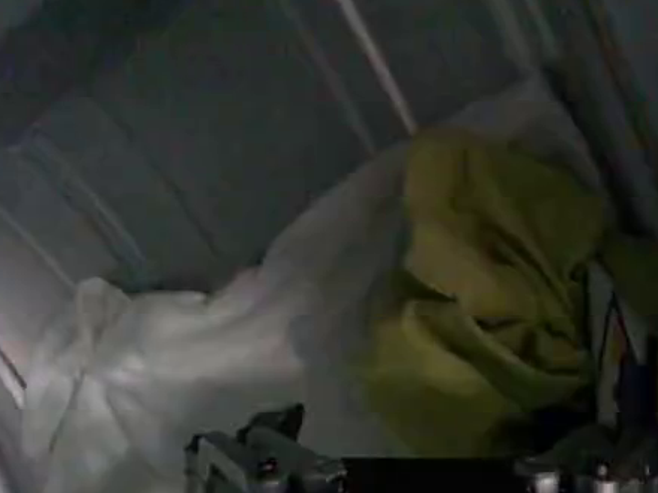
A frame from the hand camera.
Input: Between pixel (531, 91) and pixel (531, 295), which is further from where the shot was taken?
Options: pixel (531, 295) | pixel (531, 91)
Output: pixel (531, 91)
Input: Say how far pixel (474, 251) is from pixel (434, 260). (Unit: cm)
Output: 1.5 cm
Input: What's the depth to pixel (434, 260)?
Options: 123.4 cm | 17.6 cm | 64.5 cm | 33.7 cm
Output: 17.6 cm
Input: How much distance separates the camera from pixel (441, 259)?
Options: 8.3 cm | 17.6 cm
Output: 17.6 cm
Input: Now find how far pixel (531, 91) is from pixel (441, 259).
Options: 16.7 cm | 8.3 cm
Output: 8.3 cm
